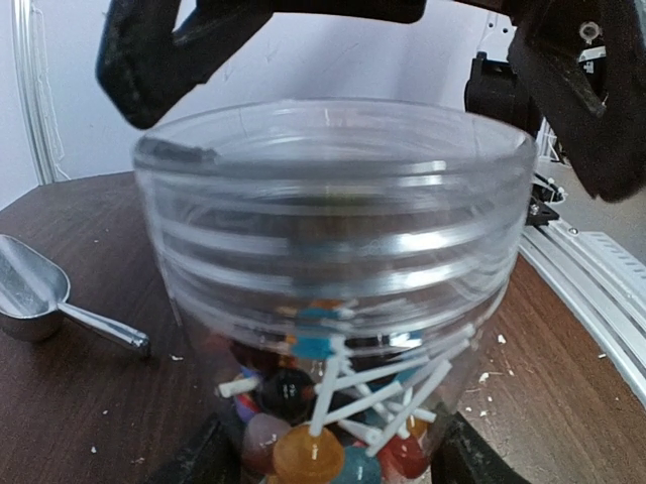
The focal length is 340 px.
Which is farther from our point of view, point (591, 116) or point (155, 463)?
point (155, 463)

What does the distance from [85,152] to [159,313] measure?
54.6cm

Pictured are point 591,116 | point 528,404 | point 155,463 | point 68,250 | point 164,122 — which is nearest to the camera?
point 591,116

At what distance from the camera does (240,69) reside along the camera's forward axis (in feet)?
1.568

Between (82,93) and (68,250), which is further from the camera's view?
(82,93)

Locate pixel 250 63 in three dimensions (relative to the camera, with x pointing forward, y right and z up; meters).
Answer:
(0.474, -0.128, 0.301)

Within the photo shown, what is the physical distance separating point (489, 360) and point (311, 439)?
0.439 ft

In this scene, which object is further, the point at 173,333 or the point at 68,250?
the point at 68,250

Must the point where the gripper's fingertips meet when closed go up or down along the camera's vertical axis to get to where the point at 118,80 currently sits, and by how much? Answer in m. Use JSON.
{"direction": "up", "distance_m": 0.079}

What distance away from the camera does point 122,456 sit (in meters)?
0.109

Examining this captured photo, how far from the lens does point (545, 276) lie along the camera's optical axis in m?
0.224

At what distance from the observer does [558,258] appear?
0.244m

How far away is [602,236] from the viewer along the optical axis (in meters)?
0.279

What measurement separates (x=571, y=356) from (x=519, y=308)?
49 millimetres

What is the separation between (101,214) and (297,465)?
0.388 metres

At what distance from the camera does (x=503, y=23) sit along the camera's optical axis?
0.278 m

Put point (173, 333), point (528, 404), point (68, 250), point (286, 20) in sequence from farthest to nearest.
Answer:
point (286, 20) > point (68, 250) > point (173, 333) > point (528, 404)

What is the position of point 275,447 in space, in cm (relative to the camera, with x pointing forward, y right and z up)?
(6.3, -1.2, -4.1)

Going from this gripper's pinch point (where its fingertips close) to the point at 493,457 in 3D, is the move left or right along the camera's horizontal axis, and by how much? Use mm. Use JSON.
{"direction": "right", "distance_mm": 36}

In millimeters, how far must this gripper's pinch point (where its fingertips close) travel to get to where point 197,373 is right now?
92

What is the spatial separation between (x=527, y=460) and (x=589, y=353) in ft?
0.291

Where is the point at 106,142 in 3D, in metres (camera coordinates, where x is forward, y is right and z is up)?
(0.518, -0.420, 0.205)

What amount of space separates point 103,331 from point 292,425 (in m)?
0.147

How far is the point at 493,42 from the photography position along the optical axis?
0.290 m

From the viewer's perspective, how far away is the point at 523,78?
0.255ft

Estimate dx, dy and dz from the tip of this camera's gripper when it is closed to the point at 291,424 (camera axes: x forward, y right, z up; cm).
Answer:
(-3.2, -0.9, 1.9)

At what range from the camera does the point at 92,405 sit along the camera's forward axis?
0.422 ft
